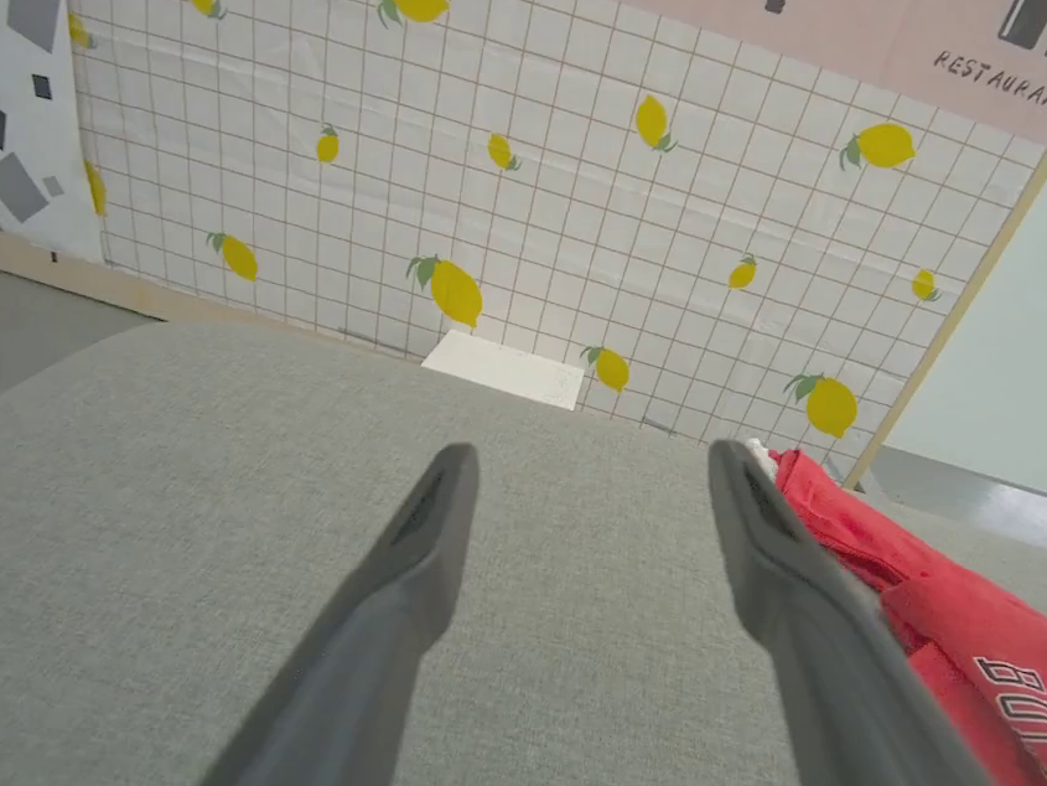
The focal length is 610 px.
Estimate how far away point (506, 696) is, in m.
0.228
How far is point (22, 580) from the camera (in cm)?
22.7
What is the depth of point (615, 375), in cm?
94.7
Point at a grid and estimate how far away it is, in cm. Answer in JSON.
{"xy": [600, 237], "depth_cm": 84.3}
